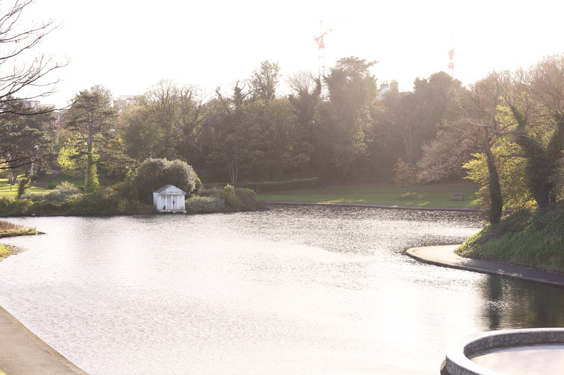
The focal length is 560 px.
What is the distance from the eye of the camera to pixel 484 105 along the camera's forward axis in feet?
138

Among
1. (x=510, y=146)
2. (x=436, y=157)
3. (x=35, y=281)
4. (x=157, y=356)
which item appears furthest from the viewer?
(x=436, y=157)

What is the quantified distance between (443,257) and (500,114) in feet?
33.8

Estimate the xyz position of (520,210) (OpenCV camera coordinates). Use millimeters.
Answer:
(11790, 1146, 27577)

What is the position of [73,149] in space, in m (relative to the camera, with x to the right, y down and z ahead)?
(-29.45, -5.39, 78.96)

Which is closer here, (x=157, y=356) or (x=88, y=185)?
(x=157, y=356)

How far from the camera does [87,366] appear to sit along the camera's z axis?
1278 centimetres

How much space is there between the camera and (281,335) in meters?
15.2

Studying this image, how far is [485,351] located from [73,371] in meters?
8.96

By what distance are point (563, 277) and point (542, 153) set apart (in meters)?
7.07

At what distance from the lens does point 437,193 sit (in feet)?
219

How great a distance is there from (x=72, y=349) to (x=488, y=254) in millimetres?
19452

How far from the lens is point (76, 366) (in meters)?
12.2

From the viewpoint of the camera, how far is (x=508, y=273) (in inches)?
915

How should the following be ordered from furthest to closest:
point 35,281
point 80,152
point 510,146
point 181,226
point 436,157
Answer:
point 80,152 > point 181,226 > point 436,157 > point 510,146 > point 35,281

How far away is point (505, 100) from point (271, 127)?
49.6m

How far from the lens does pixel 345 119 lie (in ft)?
260

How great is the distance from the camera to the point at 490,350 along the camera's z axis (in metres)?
12.7

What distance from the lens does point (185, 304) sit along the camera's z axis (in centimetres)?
1870

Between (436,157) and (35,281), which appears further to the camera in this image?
(436,157)

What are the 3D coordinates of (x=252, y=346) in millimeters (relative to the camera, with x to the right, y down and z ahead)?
(-761, 4081, 14361)

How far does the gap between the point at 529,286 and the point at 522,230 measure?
17.6 ft
